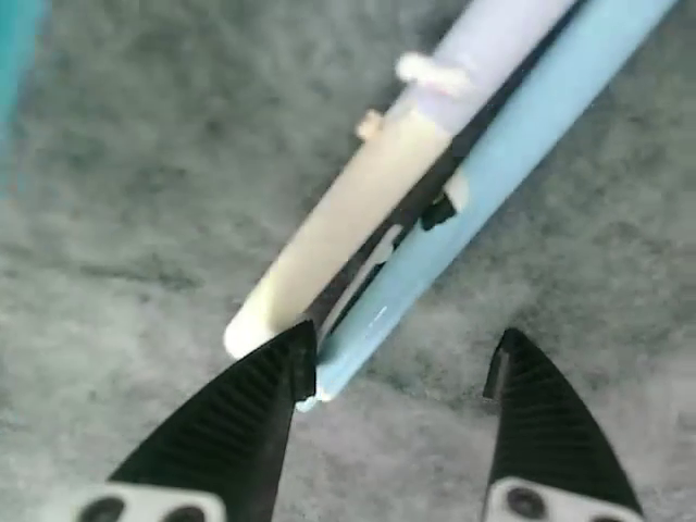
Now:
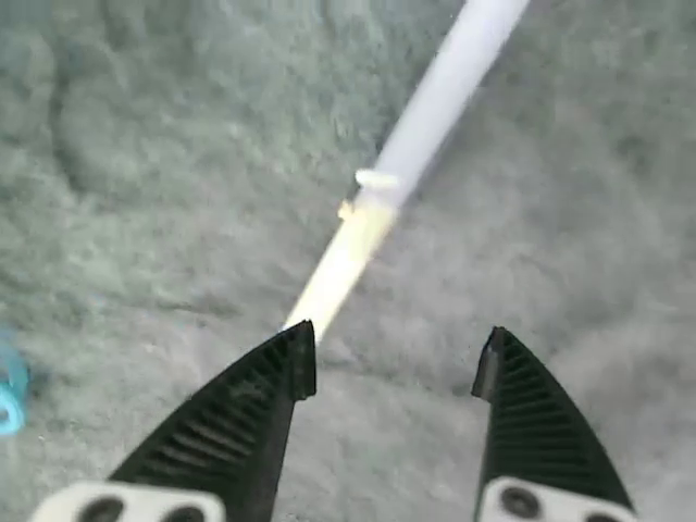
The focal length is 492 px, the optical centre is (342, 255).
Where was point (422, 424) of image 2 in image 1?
[431, 448]
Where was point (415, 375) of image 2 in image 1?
[428, 389]
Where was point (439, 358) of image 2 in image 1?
[462, 368]
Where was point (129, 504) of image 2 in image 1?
on the gripper
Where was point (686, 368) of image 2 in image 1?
out of view
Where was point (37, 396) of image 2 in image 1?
out of view
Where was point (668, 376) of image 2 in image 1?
out of view
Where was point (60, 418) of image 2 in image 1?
out of view
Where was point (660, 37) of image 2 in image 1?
out of view
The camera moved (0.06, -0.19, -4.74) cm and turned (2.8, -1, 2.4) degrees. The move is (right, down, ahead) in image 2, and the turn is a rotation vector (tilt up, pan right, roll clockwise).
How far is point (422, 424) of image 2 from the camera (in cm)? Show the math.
Same point in image 1: (431, 448)
Lens distortion: small
With the camera's turn undone = (431, 448) rotated by (-2.8, 1, -2.4) degrees = (451, 473)
Parallax in y = 473 - 424 = 49 px
Pixels from centre = 473 - 255 = 218 px
Depth = (focal length * move down - pixels from centre * move ahead) / parallax = (492 * (-0.19) - 218 * (-4.74)) / 49 = (-93.48 - (-1033.32)) / 49 = 939.84 / 49 = 19.2 cm
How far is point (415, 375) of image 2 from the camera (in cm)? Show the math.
Same point in image 1: (428, 389)
Lens distortion: small
With the camera's turn undone = (428, 389) rotated by (-2.8, 1, -2.4) degrees = (444, 412)
Parallax in y = 412 - 375 = 37 px
Pixels from centre = 412 - 255 = 157 px
Depth = (focal length * move down - pixels from centre * move ahead) / parallax = (492 * (-0.19) - 157 * (-4.74)) / 37 = (-93.48 - (-744.18)) / 37 = 650.7 / 37 = 17.6 cm
